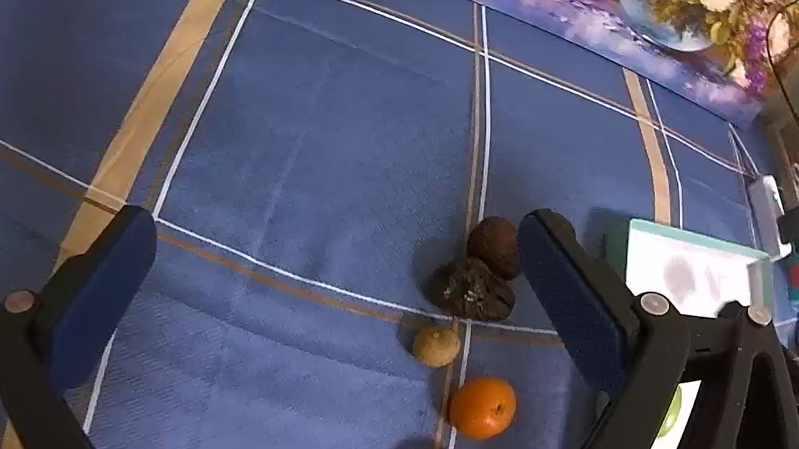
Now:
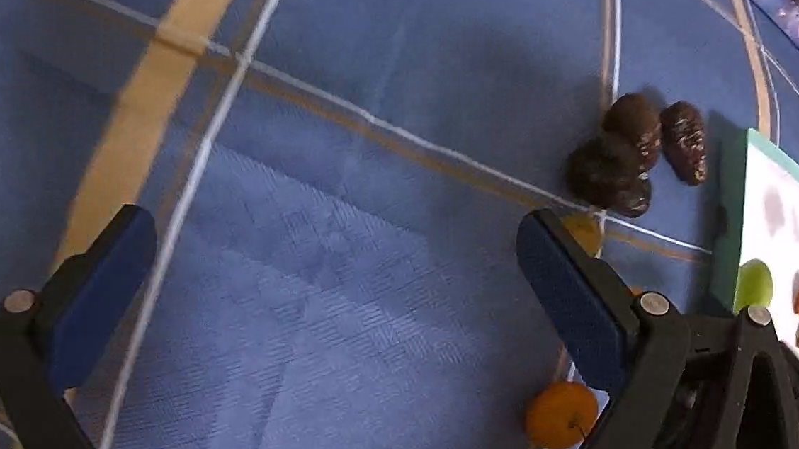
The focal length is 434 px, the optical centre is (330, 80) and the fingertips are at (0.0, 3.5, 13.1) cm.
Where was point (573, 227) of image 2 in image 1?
[437, 335]
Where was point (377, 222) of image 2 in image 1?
[260, 339]
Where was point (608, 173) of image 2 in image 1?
[460, 291]
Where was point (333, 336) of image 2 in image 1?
[233, 423]
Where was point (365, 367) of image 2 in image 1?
[261, 446]
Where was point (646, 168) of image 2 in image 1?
[509, 278]
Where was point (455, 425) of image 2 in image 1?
out of view
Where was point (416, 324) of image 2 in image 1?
[299, 415]
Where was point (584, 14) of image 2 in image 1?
[452, 147]
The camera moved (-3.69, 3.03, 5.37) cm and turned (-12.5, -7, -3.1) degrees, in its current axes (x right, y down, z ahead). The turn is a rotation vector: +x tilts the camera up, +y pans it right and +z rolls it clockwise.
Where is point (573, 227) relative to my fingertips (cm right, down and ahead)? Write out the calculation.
Match in image 1: (437, 335)
Lens distortion: too large to triangulate
Depth by eye ~ 18.3 cm
Right of the camera ~ 12.1 cm
Down from the camera ~ 7.3 cm
Offset = (right, down, depth) - fingertips = (12.1, 7.3, 18.3) - (0.0, 3.5, 13.1) = (12.1, 3.8, 5.2) cm
Is that point where the fingertips would close? no
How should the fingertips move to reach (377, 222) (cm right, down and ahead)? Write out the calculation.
Match in image 1: (260, 339)
Lens distortion: too large to triangulate
Depth by eye ~ 17.7 cm
Right of the camera ~ 2.0 cm
Down from the camera ~ 6.0 cm
Offset = (right, down, depth) - fingertips = (2.0, 6.0, 17.7) - (0.0, 3.5, 13.1) = (2.0, 2.5, 4.6) cm
Is that point where the fingertips would close? no
